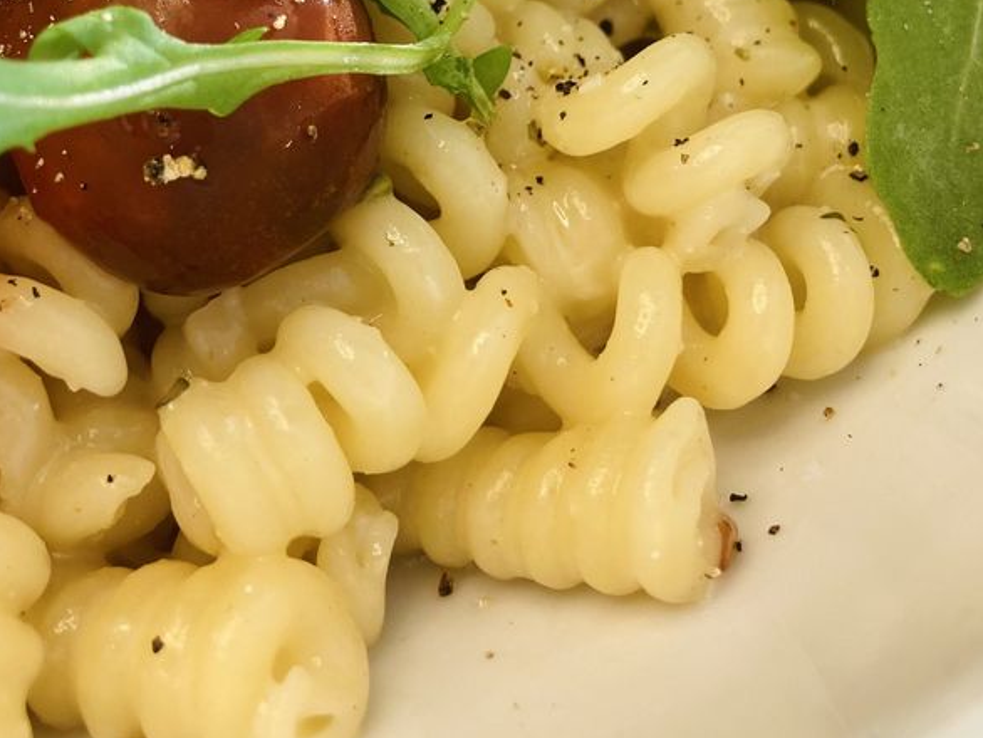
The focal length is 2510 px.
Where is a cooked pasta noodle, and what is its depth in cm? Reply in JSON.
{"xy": [207, 663], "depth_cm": 15.5}
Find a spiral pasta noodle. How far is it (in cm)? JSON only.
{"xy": [572, 504], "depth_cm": 16.5}
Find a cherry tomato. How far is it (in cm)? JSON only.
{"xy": [193, 156], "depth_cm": 16.1}
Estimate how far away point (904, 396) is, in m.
0.177
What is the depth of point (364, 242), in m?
0.171
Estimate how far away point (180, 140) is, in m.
0.161
